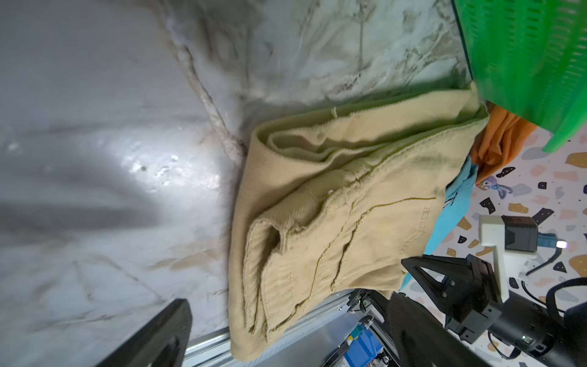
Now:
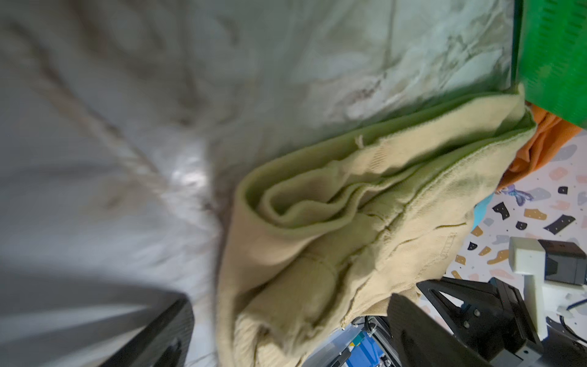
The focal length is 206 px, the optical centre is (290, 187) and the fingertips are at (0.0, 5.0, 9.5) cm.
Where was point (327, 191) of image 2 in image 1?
[311, 145]
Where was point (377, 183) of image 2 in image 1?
[351, 148]
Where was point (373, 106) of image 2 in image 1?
[353, 96]
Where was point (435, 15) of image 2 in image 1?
[392, 36]
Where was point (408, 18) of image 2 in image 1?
[373, 38]
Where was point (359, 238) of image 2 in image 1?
[335, 183]
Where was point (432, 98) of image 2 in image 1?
[400, 93]
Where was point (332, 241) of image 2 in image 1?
[315, 183]
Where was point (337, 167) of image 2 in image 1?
[318, 129]
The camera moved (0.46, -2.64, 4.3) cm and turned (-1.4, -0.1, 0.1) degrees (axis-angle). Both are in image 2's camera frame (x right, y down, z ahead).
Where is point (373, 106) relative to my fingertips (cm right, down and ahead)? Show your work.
Same point in image 1: (353, 96)
Lens distortion: small
Without the rotation = (353, 96) rotated by (1.4, 0.1, -0.1) degrees = (354, 90)
Shift in x = 354 - 373 = -19 px
Pixels from centre = 354 - 290 = 64 px
Depth = (focal length × move right - pixels from centre × move ahead) / shift = (206 × 0.46 - 64 × 4.3) / (-19) = (94.76 - 275.2) / (-19) = -180.44 / (-19) = 9.5 cm
Right of the camera ≈ 3.8 cm
Down from the camera ≈ -3.5 cm
From the fingertips = (right, down, depth) - fingertips = (3.8, -3.5, 9.5) - (0.0, 5.0, 9.5) = (3.8, -8.5, 0.0) cm
Would closing now pinch that exact spot? no
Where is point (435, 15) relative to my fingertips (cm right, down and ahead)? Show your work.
Same point in image 1: (392, 36)
Lens distortion: small
Without the rotation = (392, 36) rotated by (1.4, 0.1, -0.1) degrees = (394, 28)
Shift in x = 394 - 435 = -41 px
Pixels from centre = 394 - 290 = 104 px
Depth = (focal length × move right - pixels from centre × move ahead) / shift = (206 × 0.46 - 104 × 4.3) / (-41) = (94.76 - 447.2) / (-41) = -352.44 / (-41) = 8.6 cm
Right of the camera ≈ 6.1 cm
Down from the camera ≈ -6.8 cm
From the fingertips = (right, down, depth) - fingertips = (6.1, -6.8, 8.6) - (0.0, 5.0, 9.5) = (6.1, -11.8, -0.9) cm
Would closing now pinch that exact spot? no
